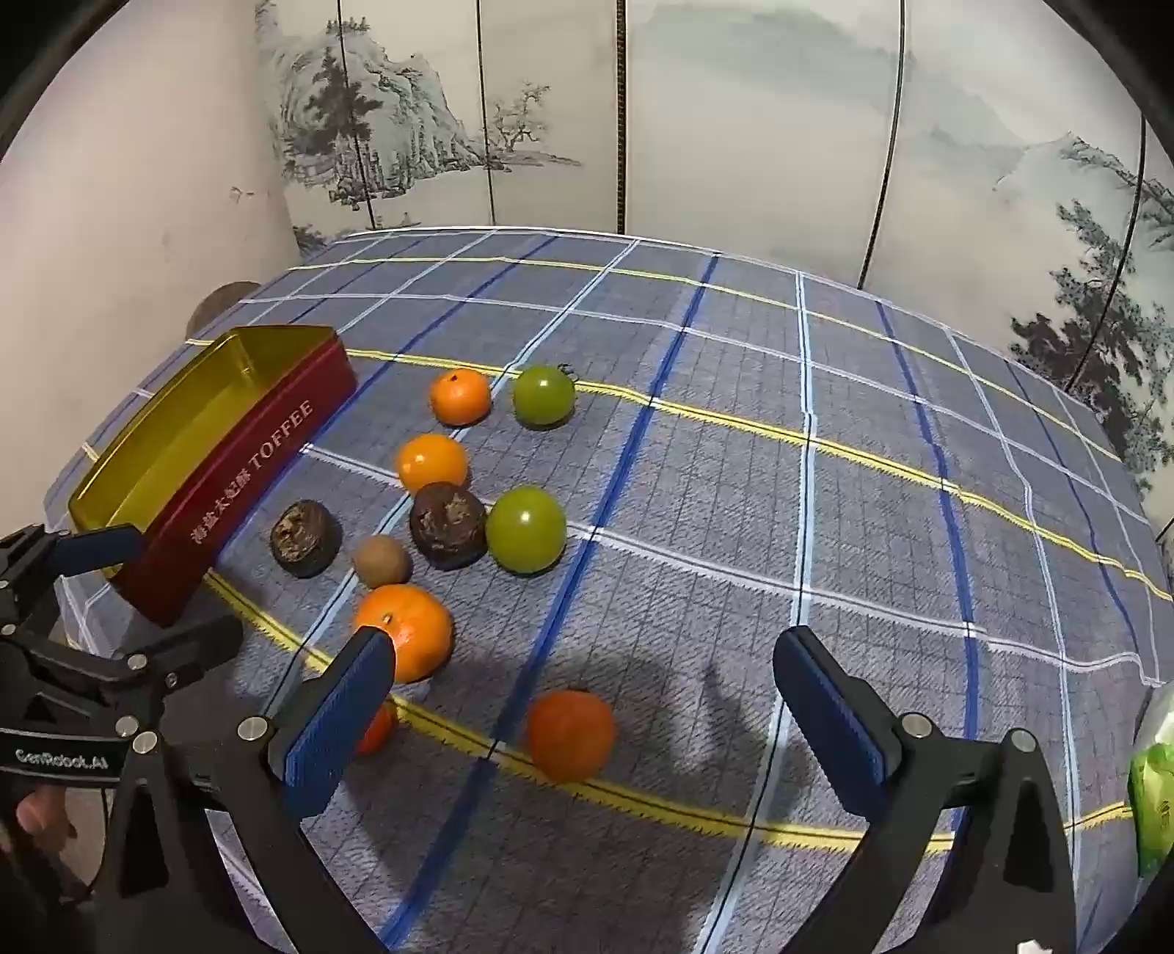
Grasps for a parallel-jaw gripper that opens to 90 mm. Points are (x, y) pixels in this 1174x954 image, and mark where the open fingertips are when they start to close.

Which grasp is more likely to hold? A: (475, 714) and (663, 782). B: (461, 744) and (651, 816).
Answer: A

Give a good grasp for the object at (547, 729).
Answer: [[502, 757], [641, 722]]

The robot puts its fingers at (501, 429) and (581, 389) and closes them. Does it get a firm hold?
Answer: Yes

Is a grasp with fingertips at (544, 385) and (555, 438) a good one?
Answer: Yes

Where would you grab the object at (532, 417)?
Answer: [[506, 401], [589, 415]]

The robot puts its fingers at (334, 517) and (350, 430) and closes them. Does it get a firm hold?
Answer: No

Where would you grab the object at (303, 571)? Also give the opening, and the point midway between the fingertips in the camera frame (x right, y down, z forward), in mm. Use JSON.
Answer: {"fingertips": [[269, 581], [351, 508]], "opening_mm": 62, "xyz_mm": [-143, 24, 205]}

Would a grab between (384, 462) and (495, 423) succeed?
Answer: No

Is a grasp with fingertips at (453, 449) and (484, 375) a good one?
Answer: Yes

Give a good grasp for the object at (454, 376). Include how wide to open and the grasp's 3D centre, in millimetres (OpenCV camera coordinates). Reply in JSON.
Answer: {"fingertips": [[409, 420], [514, 392]], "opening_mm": 69, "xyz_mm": [-76, -58, 273]}

